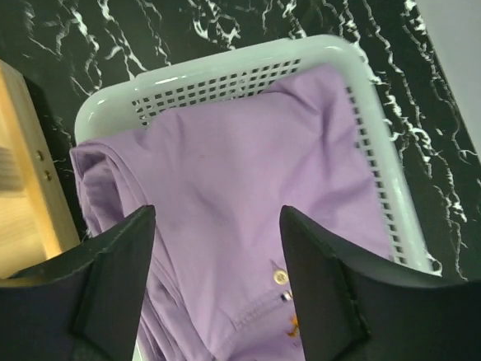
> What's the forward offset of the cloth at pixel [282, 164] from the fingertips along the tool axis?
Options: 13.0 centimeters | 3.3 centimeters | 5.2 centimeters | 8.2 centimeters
13.0 centimeters
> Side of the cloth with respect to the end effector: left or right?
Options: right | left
right
